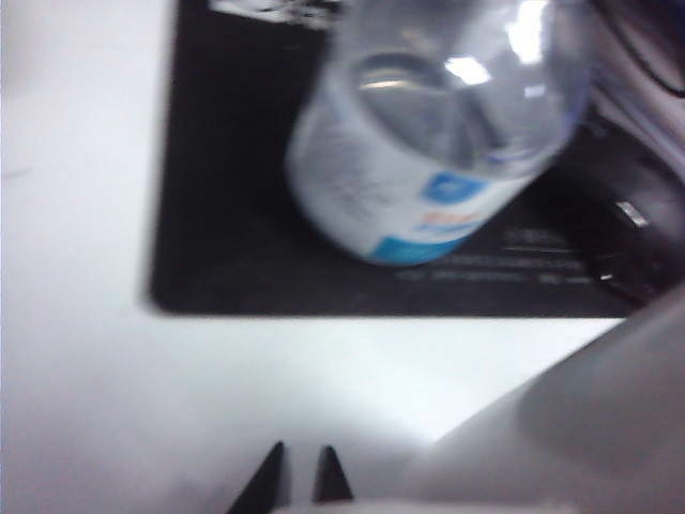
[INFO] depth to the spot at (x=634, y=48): 30.0 cm
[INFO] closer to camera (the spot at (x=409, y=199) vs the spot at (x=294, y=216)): the spot at (x=409, y=199)
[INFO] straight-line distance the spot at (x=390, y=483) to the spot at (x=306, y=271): 7.9 cm
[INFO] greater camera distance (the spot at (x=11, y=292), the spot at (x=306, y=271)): the spot at (x=306, y=271)
